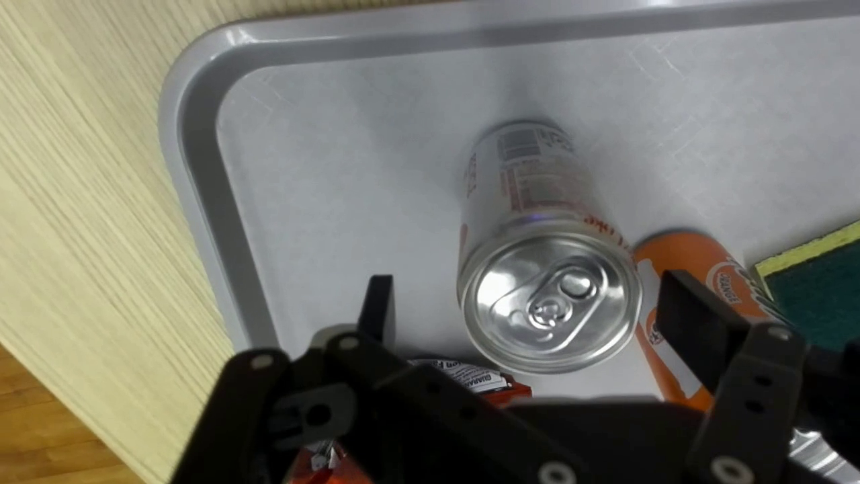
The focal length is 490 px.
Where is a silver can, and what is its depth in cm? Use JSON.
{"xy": [547, 279], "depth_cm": 14.4}
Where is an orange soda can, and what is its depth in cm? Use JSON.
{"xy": [682, 249], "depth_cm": 22.9}
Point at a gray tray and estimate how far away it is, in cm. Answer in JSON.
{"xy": [326, 109], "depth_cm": 22.3}
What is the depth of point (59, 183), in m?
0.248
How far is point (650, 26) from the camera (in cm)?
19.5
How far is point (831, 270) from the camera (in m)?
0.238
